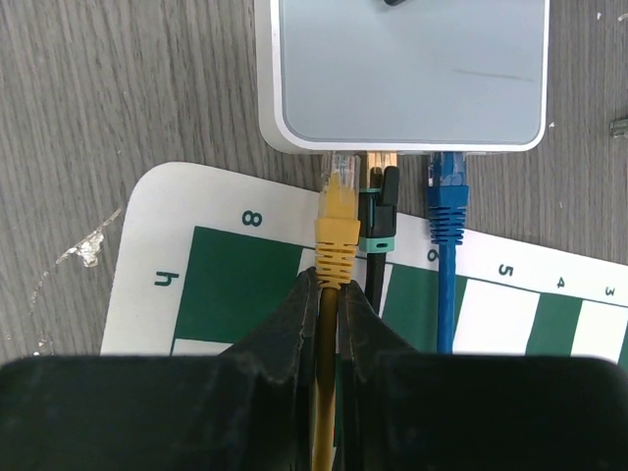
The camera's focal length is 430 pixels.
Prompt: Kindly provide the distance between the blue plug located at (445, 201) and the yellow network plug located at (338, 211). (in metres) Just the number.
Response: 0.045

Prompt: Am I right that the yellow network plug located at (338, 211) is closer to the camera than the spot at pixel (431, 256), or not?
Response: yes

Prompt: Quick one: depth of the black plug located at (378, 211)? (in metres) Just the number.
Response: 0.140

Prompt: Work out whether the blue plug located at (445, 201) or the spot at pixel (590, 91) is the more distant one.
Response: spot at pixel (590, 91)

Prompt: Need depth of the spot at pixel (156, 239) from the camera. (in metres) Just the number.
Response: 0.135

